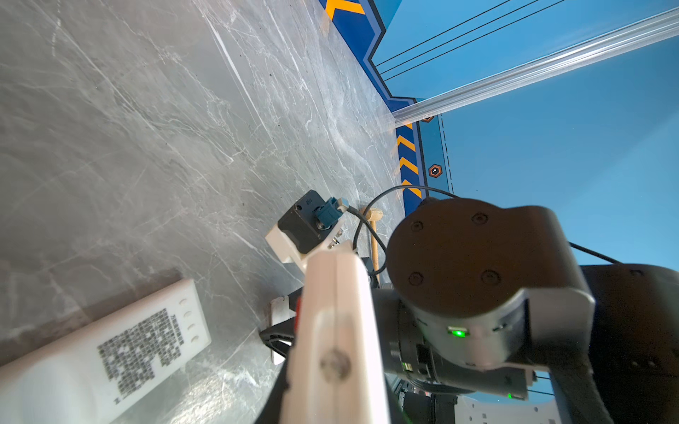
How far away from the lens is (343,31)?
0.56 meters

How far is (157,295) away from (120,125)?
0.11 m

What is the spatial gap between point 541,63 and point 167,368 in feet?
3.32

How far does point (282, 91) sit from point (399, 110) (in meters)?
0.68

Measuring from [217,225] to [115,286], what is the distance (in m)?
0.08

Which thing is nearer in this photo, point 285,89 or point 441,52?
point 285,89

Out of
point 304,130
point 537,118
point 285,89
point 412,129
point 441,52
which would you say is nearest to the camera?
point 285,89

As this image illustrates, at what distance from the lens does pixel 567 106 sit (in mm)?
672

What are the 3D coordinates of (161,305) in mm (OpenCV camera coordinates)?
(-108, 58, 153)

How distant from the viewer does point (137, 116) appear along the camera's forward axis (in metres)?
0.17

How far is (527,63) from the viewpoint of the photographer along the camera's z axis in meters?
0.70

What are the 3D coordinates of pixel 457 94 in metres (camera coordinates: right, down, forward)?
(0.423, -0.355, 0.796)

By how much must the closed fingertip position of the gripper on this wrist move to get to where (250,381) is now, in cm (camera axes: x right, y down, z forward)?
(-7.3, 9.8, 12.4)

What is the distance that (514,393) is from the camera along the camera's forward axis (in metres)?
0.13

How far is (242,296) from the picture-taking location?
22.2cm

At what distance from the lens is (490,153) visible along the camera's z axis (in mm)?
757

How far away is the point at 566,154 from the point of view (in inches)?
26.02

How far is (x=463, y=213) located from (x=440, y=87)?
2.691 feet

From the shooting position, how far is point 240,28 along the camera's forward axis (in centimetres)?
26.5

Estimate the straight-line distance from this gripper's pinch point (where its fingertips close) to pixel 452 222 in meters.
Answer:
0.08

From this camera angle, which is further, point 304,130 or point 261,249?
point 304,130

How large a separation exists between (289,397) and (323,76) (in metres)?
0.45

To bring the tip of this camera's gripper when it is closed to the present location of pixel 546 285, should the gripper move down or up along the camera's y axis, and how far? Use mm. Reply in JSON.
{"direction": "up", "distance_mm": 25}

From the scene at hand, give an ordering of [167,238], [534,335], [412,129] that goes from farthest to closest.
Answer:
1. [412,129]
2. [167,238]
3. [534,335]

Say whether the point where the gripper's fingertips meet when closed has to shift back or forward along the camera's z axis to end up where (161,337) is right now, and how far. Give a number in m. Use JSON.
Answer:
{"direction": "forward", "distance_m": 0.056}

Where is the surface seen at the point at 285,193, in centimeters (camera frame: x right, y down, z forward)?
(-5.6, -1.7, 29.1)

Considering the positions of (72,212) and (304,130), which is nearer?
(72,212)
